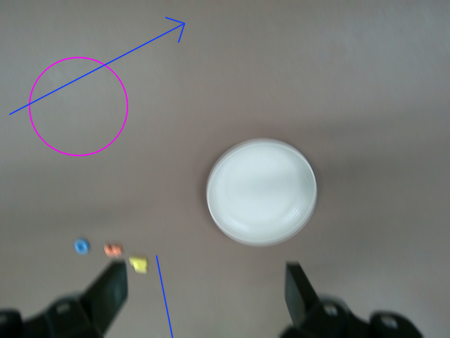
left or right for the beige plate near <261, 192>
Right
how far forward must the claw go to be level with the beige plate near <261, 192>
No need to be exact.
345 mm
